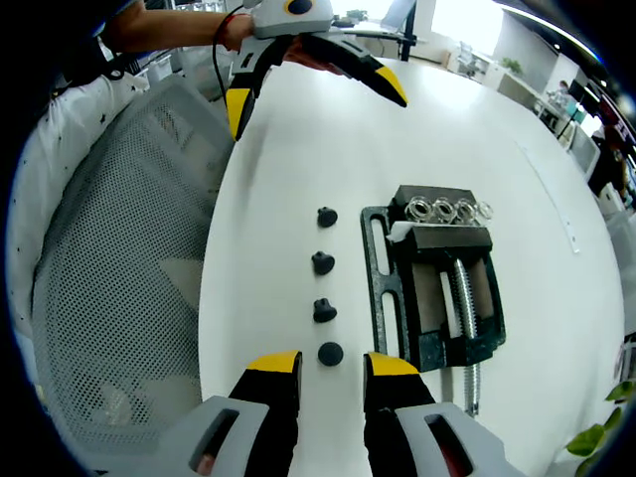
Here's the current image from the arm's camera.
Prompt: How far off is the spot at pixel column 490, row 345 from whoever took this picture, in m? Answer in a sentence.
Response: From where the picture was taken, the spot at pixel column 490, row 345 is about 0.107 m away.

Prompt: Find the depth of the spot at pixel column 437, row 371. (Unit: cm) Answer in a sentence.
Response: The z-distance from the camera to the spot at pixel column 437, row 371 is 14.1 cm.

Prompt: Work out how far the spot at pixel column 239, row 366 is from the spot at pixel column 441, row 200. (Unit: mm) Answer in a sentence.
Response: Going straight from the spot at pixel column 239, row 366 to the spot at pixel column 441, row 200 covers 215 mm.

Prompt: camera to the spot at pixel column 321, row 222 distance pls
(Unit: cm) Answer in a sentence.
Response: The range from the camera to the spot at pixel column 321, row 222 is 19.3 cm.

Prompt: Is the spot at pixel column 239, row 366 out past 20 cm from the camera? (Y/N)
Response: N

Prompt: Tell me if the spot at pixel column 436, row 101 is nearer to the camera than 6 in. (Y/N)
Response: N

